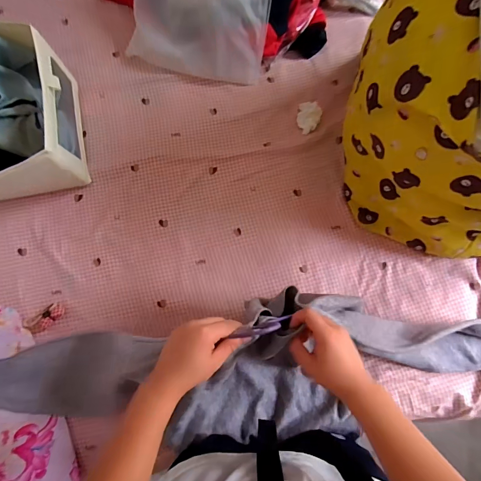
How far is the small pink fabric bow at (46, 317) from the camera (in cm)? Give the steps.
Opposite edges: (27, 329), (63, 307)
True size ≈ 8.7 cm
Size in the image = √((63 - 27)² + (329 - 307)²) = 42 px
Focal length ≈ 330 px
Distance = focal length · true size / size in the image = 330 · 8.7 / 42 = 68.4 cm
